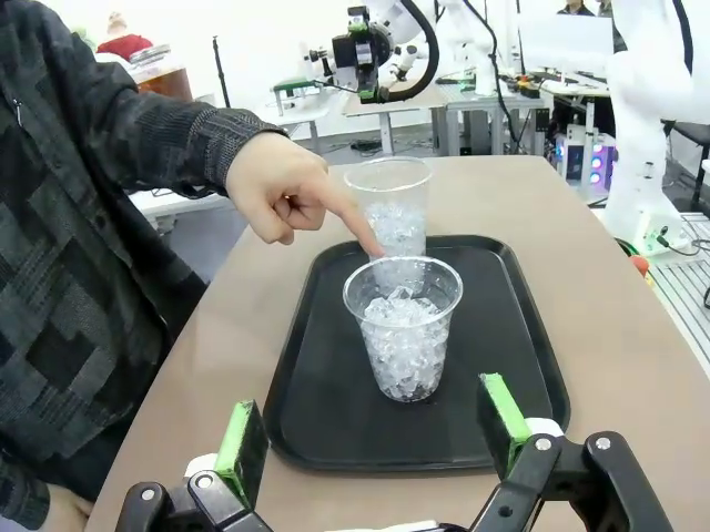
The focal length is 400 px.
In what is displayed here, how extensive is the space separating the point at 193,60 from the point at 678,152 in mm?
4275

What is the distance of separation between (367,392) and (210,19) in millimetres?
3715

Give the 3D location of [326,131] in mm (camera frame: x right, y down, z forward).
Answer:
(-280, -1338, 3635)

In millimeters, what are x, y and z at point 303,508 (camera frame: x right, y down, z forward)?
(-41, 181, 272)

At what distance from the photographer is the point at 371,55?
52.9 cm

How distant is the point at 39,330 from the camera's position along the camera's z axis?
0.314 meters

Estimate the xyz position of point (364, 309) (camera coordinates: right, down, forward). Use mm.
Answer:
(6, 30, 323)

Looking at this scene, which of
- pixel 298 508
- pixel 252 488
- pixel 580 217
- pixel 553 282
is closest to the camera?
pixel 252 488

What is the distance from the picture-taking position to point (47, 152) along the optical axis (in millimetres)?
328

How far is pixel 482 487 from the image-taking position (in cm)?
26.6

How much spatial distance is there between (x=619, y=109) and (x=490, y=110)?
5.173 feet

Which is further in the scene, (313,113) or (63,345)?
(313,113)

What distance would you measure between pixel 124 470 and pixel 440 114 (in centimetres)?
269.5

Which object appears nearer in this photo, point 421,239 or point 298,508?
point 298,508

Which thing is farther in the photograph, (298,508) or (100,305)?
(100,305)

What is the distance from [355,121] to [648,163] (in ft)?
10.685

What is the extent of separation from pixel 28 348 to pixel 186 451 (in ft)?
0.635

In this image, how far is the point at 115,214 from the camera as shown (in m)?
0.443

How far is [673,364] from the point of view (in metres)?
0.314

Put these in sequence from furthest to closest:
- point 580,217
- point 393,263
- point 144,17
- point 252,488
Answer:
point 144,17 → point 580,217 → point 393,263 → point 252,488

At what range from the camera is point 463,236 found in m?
0.533

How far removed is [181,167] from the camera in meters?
0.357

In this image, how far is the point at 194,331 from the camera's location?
18.38 inches
